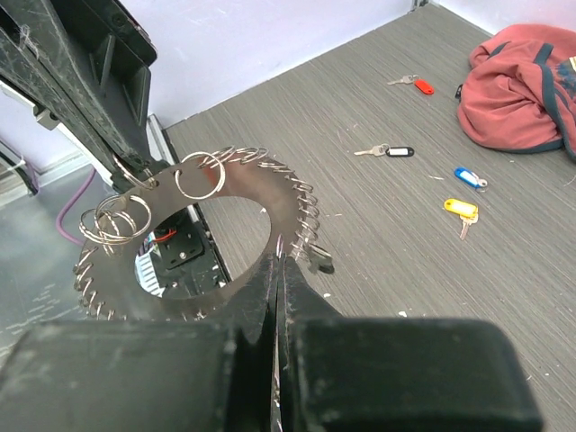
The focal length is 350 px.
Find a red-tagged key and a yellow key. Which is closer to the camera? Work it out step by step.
Red-tagged key: at (423, 85), depth ≈ 69.2 cm
Yellow key: at (466, 211), depth ≈ 53.1 cm
Compare the depths: 53.1 < 69.2
Closer to the camera: yellow key
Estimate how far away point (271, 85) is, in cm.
79.1
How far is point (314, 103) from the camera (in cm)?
73.1
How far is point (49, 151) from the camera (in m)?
0.752
